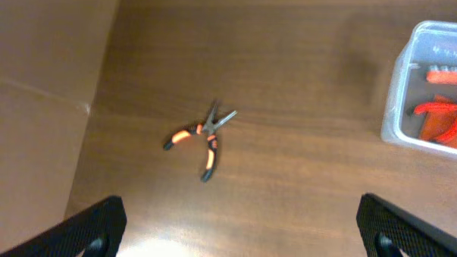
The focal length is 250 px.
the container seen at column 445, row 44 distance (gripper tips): 418 mm
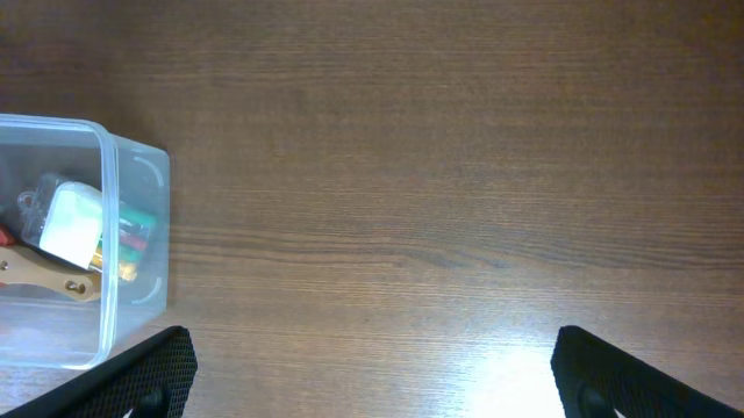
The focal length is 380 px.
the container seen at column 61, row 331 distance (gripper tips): 436 mm
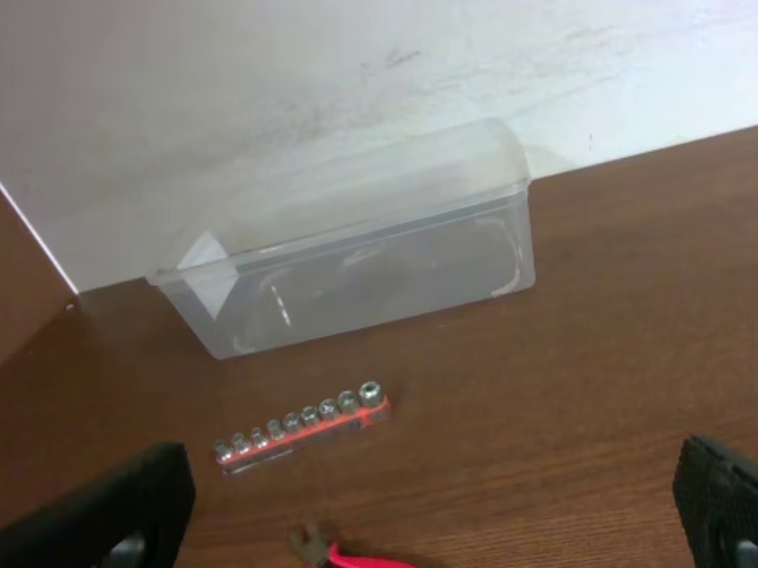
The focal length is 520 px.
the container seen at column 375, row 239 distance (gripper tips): 304 mm
